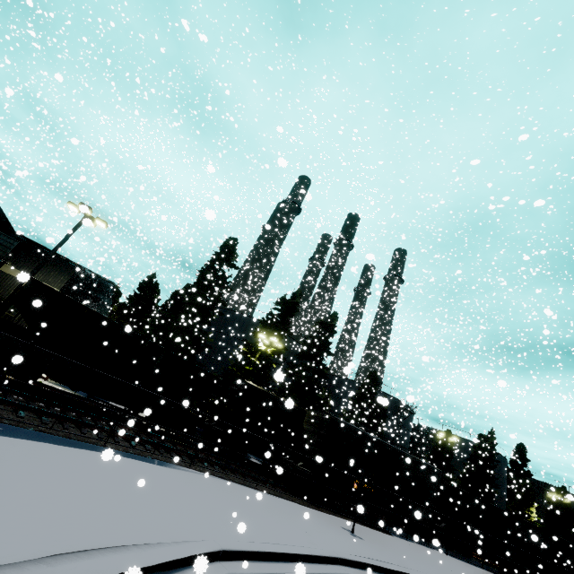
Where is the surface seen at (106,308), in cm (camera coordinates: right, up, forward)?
(-2273, -276, 3609)

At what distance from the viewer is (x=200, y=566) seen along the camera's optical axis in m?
3.13

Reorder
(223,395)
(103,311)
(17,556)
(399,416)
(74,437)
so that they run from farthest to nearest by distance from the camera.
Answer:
1. (399,416)
2. (103,311)
3. (223,395)
4. (74,437)
5. (17,556)

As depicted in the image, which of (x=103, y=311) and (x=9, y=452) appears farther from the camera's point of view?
(x=103, y=311)

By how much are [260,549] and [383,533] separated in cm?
1571

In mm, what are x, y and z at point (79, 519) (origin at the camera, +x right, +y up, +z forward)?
(-3597, -4033, 4973)

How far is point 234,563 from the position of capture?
6.32 metres

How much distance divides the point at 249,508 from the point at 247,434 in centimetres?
1000

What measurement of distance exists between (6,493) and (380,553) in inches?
538

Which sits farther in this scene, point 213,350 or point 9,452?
point 213,350

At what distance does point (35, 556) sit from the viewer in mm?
3725

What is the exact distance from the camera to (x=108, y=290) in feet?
106

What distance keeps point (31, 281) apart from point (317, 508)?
18.9 m

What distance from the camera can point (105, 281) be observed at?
2933cm

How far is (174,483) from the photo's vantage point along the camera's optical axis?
30.2 ft

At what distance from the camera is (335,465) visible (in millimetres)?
18078

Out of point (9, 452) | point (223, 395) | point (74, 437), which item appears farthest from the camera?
point (223, 395)

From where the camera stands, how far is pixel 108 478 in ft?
24.0

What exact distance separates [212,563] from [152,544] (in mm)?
1598

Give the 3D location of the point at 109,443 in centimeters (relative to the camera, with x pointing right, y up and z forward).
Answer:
(-676, -597, 1095)

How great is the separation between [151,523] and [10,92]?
34.6 feet

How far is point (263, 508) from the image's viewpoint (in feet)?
36.4

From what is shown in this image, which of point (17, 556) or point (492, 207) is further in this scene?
point (492, 207)
